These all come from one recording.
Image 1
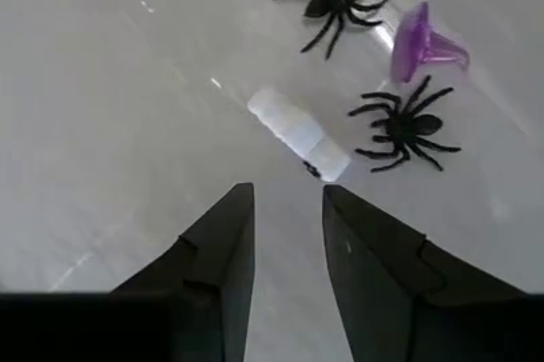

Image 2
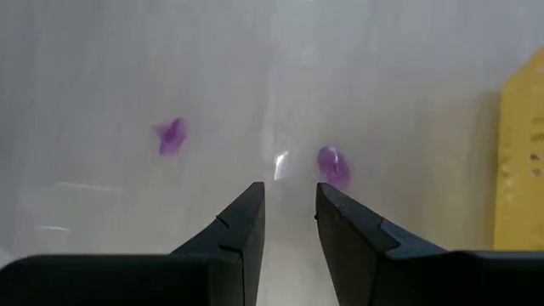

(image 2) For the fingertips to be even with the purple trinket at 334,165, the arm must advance 4.2 centimetres.
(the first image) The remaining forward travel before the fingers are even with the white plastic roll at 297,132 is 3.1 centimetres.
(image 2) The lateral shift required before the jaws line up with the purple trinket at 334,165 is 2.4 centimetres right.
